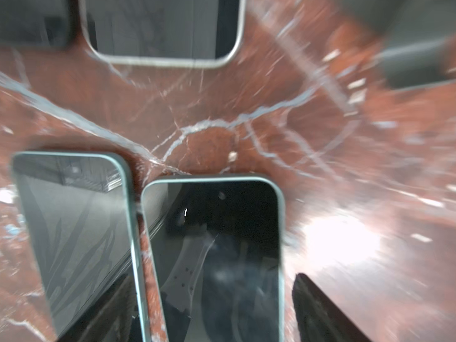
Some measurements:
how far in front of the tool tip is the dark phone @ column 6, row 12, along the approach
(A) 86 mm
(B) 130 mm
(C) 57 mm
C
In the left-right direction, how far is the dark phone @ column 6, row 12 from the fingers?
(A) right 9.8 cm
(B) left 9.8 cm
B
